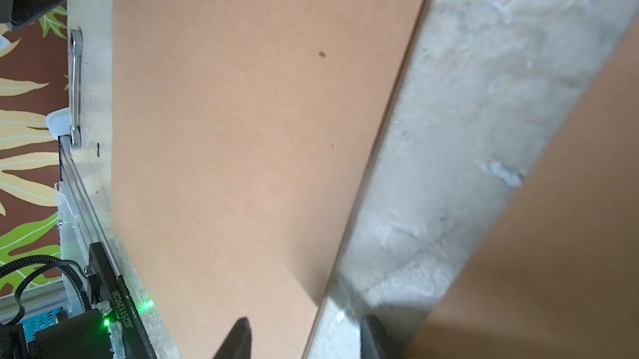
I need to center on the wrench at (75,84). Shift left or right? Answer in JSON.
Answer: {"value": "left"}
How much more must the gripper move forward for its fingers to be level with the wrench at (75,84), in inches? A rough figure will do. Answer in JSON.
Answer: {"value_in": 11}
